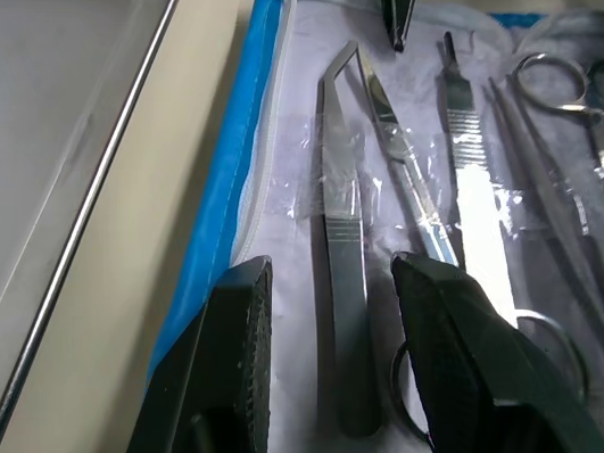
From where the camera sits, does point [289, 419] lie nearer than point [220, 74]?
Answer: Yes
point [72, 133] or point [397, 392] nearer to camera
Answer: point [397, 392]
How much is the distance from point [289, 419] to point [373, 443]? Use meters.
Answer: 0.018
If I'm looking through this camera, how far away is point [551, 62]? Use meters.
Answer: 0.149
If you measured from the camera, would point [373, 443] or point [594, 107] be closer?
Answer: point [373, 443]
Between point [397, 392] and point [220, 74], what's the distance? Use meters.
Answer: 0.120
